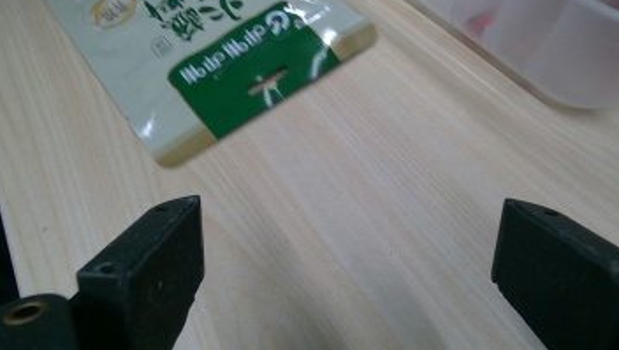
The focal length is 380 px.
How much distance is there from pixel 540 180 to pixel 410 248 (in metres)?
0.063

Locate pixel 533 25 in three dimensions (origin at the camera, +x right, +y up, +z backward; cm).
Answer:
(9.1, 6.0, -15.5)

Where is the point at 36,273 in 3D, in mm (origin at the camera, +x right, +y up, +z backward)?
(-105, -38, -145)

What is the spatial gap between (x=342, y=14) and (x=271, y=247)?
143 mm

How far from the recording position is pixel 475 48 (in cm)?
19.8

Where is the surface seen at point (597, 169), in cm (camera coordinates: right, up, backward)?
(11.7, 0.2, -15.4)

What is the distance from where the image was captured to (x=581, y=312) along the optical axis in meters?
0.068

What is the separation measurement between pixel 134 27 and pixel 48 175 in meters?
0.105

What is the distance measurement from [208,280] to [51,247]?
0.067m

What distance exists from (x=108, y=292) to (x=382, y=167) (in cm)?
12.1

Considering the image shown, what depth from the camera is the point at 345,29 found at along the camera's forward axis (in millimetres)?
212

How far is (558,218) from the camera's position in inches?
3.15

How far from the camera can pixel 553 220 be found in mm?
79

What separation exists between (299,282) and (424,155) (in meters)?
0.075

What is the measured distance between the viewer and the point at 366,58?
198 millimetres

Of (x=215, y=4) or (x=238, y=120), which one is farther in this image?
(x=215, y=4)

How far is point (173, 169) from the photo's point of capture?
0.551ft

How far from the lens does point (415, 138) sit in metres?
0.169

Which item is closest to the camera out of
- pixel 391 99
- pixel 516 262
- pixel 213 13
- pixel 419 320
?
pixel 516 262

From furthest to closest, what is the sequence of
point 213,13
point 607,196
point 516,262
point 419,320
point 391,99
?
point 213,13 > point 391,99 > point 607,196 > point 419,320 > point 516,262

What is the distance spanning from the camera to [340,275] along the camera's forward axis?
137 millimetres

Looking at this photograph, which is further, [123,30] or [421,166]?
[123,30]

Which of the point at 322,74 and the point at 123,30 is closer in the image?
the point at 322,74
